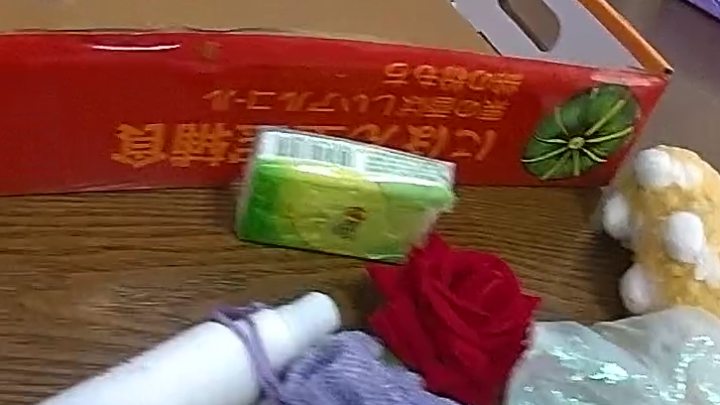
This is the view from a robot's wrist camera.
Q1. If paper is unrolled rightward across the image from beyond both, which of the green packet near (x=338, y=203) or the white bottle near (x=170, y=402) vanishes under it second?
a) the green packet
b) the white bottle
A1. a)

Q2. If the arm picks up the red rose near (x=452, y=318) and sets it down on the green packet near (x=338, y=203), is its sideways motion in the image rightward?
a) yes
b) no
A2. b)

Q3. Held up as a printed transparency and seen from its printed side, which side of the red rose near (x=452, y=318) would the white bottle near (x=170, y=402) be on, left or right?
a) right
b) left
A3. b)

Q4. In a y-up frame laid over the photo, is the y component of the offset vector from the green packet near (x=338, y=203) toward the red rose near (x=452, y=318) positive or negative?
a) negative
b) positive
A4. a)

